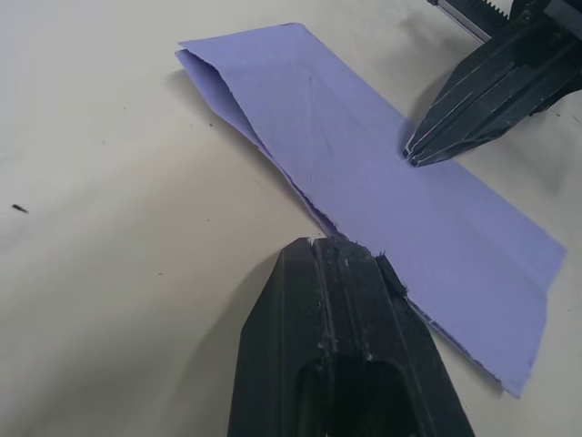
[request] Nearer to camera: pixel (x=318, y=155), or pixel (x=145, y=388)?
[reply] That's pixel (x=145, y=388).
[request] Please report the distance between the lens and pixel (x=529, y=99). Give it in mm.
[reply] 129 millimetres from the camera.
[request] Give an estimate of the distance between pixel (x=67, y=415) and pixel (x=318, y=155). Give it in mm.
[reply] 93 millimetres
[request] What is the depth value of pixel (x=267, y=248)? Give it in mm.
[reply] Maybe 99 millimetres.
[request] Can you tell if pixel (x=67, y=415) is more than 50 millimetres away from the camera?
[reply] yes
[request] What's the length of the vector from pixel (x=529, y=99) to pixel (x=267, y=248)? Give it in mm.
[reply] Straight line: 111 millimetres.
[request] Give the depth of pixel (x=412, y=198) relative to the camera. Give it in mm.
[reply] About 125 millimetres.
